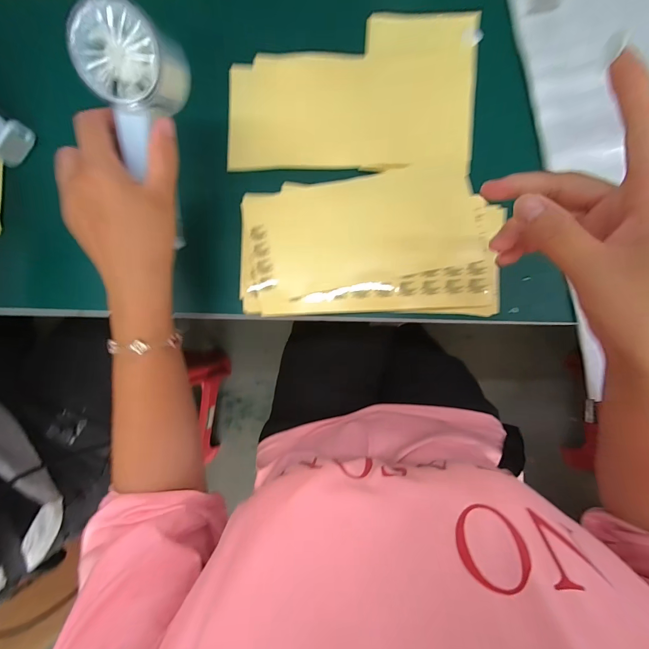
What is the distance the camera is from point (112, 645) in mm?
179

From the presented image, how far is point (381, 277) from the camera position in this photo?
32.0 cm

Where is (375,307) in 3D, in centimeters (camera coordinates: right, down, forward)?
(5.0, -1.6, 31.7)

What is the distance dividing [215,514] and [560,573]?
0.26m

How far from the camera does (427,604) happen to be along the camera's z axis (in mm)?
177

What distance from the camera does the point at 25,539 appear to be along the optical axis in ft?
1.32

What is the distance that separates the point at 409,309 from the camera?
0.32 meters

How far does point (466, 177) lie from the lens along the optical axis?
325 millimetres

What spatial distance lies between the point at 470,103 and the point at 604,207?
0.20m

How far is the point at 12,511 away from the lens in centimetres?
40.0

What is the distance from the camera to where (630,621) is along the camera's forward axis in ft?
0.52

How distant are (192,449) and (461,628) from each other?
246 mm

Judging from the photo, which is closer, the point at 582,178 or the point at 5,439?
the point at 582,178

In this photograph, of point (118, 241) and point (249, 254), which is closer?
point (118, 241)

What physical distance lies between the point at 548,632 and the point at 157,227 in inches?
13.00

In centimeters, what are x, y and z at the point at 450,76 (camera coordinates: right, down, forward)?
(12.3, -24.1, 33.0)

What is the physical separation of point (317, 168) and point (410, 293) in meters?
0.16

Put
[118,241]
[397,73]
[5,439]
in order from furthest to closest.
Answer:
1. [5,439]
2. [397,73]
3. [118,241]

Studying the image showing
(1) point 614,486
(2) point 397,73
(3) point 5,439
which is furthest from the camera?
(3) point 5,439

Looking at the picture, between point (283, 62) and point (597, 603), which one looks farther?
point (283, 62)

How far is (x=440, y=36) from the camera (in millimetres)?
334

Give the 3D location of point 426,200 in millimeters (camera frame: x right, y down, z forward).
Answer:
(97, -117, 316)

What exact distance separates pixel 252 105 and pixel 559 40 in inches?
11.78
